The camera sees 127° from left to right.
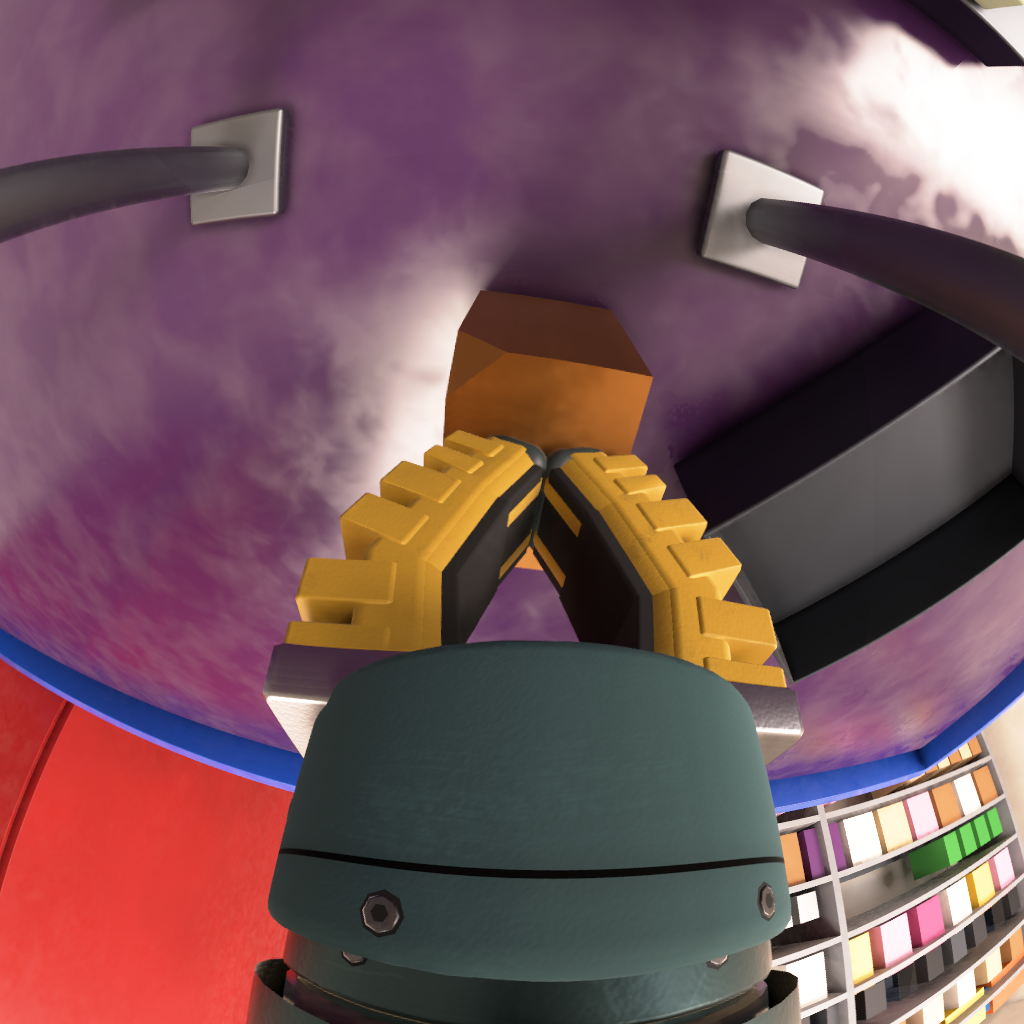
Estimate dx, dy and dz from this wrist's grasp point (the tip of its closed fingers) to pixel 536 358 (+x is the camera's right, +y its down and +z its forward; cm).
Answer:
(-0.1, -3.7, -1.3)

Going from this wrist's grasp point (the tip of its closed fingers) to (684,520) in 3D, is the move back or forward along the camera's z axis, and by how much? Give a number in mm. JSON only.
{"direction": "back", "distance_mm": 24}

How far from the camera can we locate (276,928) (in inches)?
47.20

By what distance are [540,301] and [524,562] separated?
0.304ft

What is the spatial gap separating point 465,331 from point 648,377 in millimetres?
49

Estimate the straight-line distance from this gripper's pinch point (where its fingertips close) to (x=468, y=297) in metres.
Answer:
0.095

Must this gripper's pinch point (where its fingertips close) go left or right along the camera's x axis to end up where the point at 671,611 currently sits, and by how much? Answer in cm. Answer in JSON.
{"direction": "right", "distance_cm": 2.1}

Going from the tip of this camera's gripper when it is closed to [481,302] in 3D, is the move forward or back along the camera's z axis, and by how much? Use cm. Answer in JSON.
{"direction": "forward", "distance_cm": 2.5}

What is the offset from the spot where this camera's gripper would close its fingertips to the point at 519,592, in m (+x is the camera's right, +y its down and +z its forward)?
(-0.002, 0.046, 0.142)

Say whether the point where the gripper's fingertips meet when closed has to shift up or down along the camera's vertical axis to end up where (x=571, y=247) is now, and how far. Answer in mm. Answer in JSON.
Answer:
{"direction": "up", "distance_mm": 96}

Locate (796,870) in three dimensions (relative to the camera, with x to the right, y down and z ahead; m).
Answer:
(1.420, 1.790, 1.494)

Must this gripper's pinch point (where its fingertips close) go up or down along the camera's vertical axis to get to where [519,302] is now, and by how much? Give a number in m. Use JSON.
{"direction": "up", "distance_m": 0.073}

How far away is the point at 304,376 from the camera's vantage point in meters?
0.182

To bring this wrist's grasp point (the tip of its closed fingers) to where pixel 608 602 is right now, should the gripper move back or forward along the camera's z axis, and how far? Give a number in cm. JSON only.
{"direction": "back", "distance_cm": 2.8}

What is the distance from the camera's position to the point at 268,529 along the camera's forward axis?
240 millimetres

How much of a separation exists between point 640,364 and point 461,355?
0.152 ft

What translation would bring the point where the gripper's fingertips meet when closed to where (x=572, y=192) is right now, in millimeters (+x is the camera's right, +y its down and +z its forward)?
(15, -112, 16)

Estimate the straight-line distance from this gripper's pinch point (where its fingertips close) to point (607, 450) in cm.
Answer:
2.5

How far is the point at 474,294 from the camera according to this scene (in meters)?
0.160

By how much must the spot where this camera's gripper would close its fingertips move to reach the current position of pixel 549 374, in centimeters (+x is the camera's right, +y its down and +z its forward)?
(0.3, -3.3, -1.0)
